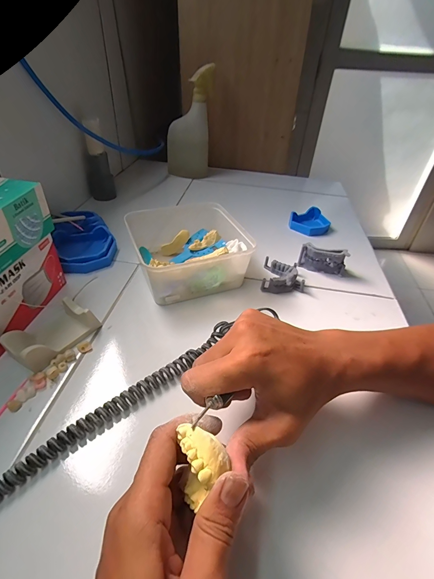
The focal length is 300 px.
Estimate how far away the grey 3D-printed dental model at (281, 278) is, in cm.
46.8
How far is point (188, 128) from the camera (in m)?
0.704
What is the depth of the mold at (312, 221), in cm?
61.5
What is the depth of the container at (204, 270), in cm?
46.2
